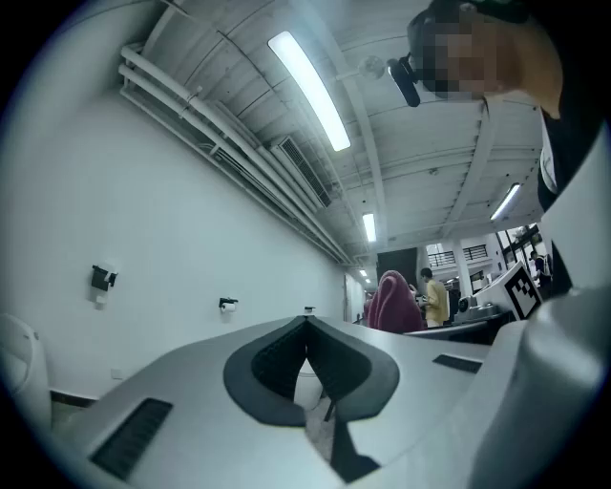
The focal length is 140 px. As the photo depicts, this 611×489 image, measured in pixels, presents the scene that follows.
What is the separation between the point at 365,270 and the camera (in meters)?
5.337

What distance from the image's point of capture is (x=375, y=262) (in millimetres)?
4804

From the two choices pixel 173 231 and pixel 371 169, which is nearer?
pixel 173 231

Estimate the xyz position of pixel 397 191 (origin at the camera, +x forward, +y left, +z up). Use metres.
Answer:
(2.153, -1.619, 0.945)

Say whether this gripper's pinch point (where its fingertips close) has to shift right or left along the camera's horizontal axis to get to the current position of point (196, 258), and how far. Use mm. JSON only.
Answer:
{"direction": "left", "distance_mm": 1022}

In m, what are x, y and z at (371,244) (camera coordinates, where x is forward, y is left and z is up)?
(3.874, -1.930, 0.061)

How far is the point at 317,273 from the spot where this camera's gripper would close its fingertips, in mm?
3308

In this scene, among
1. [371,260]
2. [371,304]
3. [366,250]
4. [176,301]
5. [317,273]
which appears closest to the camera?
[371,304]

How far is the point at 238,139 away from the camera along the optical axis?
1170 mm

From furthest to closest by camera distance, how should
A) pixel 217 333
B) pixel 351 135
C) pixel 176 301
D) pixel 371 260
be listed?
pixel 371 260
pixel 351 135
pixel 217 333
pixel 176 301

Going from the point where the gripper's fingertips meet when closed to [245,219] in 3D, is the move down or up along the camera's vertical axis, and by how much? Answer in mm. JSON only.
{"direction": "up", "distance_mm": 407}

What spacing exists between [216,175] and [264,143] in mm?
720

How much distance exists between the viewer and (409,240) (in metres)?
3.571

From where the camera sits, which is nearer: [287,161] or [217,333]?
[217,333]

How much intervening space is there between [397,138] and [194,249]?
2.615 metres

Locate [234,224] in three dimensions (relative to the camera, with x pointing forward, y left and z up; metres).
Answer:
(1.630, 0.832, 0.256)

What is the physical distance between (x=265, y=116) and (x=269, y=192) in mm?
1005

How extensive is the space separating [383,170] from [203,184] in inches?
93.42

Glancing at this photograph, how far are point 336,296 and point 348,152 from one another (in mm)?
3816

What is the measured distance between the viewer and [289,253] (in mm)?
2530

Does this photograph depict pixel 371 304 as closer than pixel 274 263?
Yes

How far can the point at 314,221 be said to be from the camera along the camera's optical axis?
8.153 feet

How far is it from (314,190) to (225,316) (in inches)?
75.58

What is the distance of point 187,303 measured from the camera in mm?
1023

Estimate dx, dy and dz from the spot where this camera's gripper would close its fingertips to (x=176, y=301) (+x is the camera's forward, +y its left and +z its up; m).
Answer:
(0.830, 1.083, -0.412)

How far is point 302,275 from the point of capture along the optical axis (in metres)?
2.756

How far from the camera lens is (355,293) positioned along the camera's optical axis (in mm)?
5754
